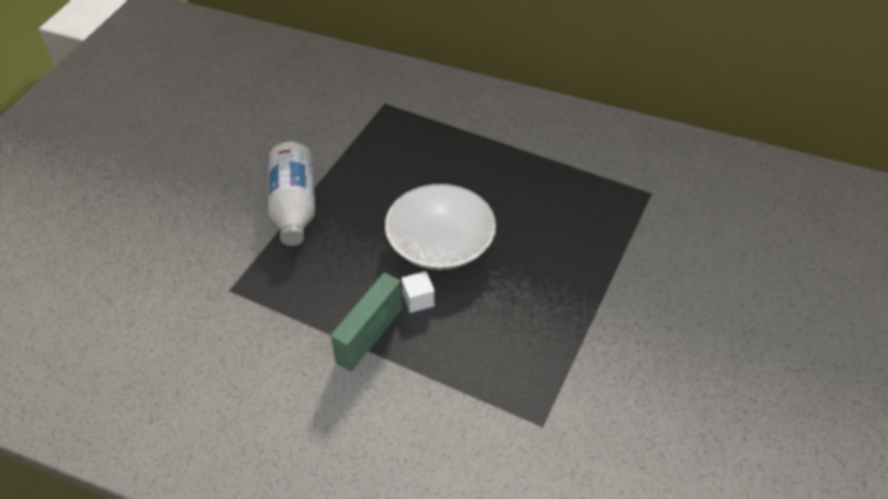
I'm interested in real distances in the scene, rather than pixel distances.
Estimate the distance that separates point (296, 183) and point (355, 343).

10 in

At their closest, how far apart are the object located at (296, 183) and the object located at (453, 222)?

4 in

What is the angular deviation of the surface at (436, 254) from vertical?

89°

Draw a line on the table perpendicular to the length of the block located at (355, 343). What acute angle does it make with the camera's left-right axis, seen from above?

31°

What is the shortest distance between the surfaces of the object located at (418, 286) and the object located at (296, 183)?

6 in

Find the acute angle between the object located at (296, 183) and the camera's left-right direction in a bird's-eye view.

83°

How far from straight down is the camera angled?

40°

